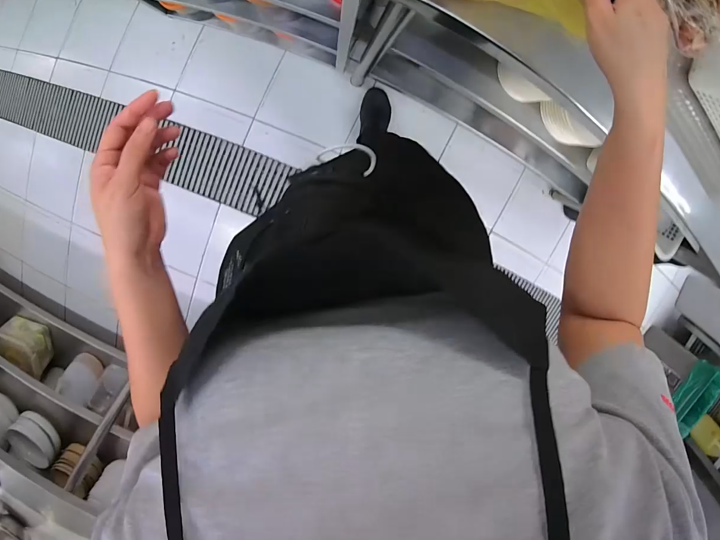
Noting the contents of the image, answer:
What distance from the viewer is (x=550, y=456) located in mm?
126

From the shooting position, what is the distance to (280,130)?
3.568 ft

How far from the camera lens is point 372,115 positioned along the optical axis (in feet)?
3.46

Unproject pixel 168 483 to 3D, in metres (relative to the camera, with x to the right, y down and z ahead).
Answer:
(-0.089, 0.099, 0.132)

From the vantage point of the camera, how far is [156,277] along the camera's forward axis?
0.27 meters

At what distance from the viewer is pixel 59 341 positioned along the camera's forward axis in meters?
1.02

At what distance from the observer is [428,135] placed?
1111 mm

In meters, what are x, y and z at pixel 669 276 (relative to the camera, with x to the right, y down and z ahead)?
(1.639, 0.020, 1.425)

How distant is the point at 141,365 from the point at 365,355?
21.2 cm

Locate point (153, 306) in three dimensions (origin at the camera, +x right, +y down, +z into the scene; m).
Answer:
(-0.167, 0.029, 0.263)

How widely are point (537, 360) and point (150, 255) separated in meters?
0.27

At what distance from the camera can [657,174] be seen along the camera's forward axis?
0.628 ft

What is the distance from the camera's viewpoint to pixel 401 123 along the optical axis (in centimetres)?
108.9

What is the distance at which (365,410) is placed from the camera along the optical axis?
0.16m
